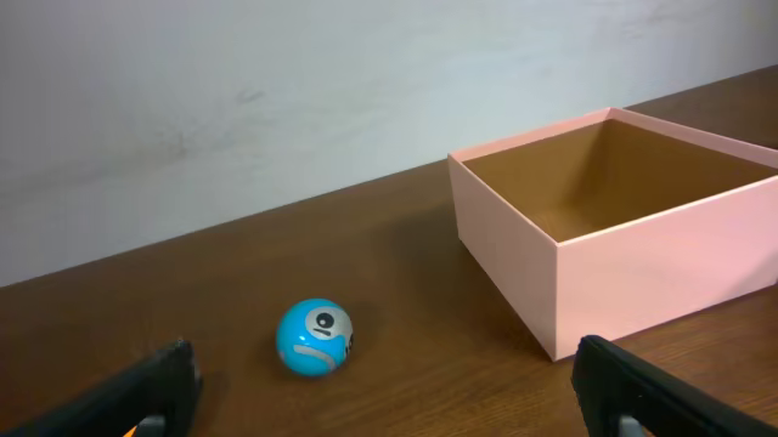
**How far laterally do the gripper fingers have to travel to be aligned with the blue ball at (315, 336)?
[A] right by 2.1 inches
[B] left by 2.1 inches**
[B] left by 2.1 inches

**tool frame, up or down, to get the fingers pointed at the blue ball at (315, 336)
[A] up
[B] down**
[B] down

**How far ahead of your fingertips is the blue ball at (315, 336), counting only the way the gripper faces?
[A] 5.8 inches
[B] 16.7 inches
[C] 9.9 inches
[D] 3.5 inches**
[A] 5.8 inches

